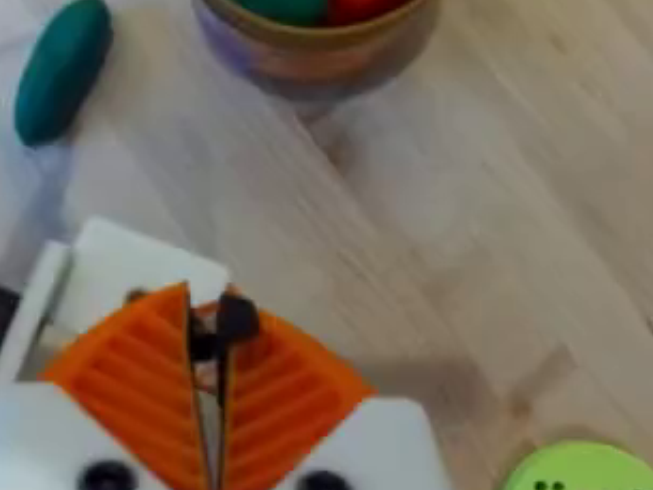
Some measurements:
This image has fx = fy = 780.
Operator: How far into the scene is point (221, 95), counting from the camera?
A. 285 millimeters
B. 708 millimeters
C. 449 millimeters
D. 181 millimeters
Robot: C
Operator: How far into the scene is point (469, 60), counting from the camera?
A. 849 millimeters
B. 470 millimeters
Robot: B
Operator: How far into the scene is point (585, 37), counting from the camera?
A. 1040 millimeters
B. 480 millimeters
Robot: B
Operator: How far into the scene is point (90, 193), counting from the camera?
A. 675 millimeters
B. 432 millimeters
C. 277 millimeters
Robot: B
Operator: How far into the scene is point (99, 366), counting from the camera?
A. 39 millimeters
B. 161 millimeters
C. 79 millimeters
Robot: B
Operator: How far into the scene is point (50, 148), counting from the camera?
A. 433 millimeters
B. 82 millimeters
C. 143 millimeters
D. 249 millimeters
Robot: A
